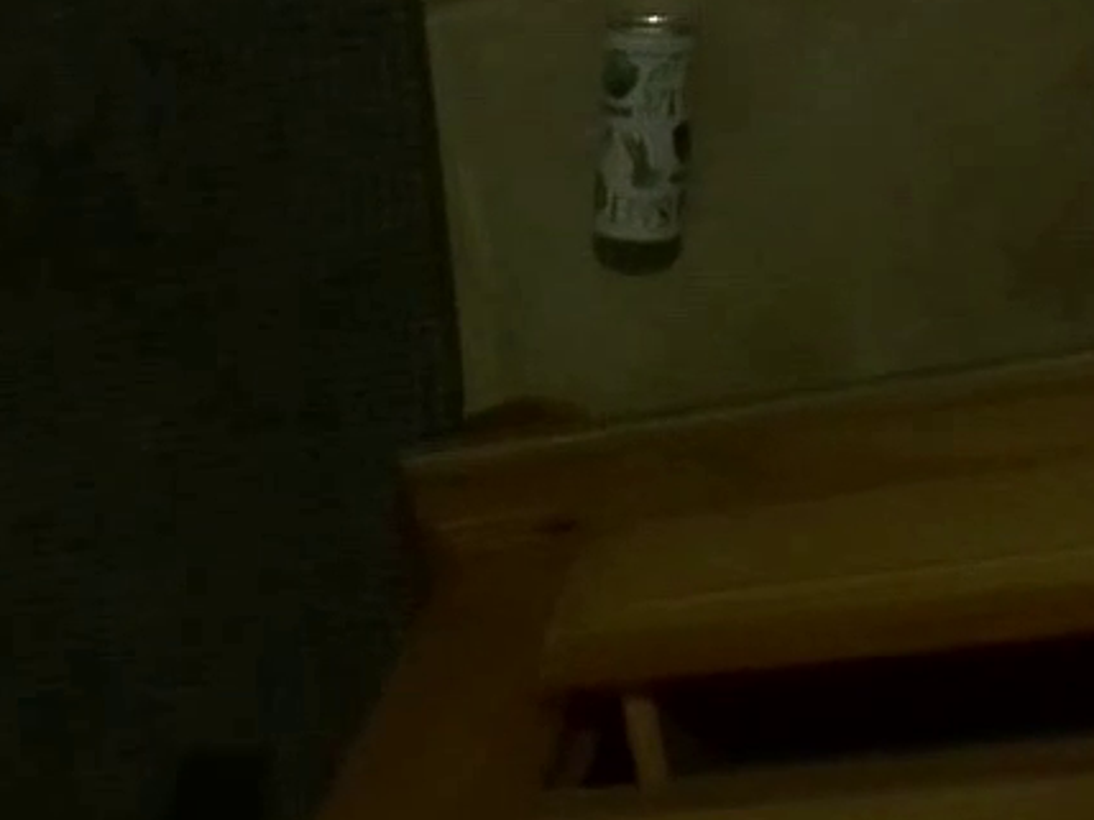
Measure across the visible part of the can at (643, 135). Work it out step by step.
Physical span ≈ 10.9 cm
Edge pixels: (636, 270), (651, 13)
Span in pixels = √((651 − 636)² + (270 − 13)²) = 257 px
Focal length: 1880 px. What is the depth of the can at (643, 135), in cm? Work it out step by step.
Depth = focal length × physical span ÷ span in pixels = 1880 × 10.9 ÷ 257 = 79.7 cm
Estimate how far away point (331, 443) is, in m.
0.884
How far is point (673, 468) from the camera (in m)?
0.700
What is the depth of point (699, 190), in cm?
80.0
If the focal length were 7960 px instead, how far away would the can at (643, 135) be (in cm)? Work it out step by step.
Depth = focal length × physical span ÷ span in pixels = 7960 × 10.9 ÷ 257 = 337.6 cm
